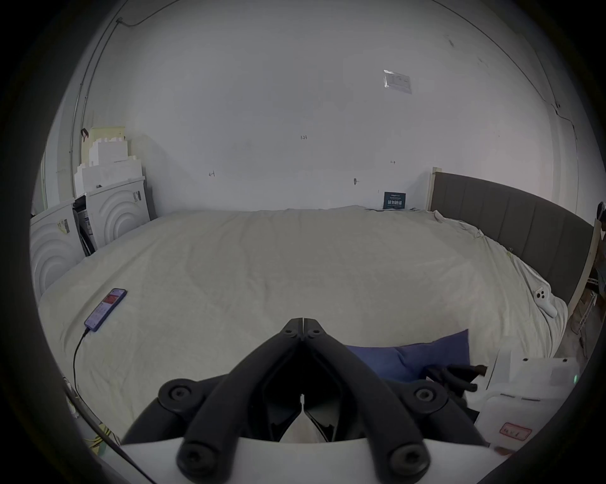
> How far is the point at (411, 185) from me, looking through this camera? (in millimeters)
about 1107 millimeters
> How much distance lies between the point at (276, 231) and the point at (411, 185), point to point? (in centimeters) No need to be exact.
about 104 centimeters
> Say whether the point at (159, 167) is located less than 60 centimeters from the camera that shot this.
no
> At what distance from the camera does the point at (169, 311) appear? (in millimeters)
about 296 millimeters
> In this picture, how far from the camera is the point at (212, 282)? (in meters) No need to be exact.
about 0.40 meters
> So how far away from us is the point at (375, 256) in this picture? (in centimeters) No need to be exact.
about 51 centimeters
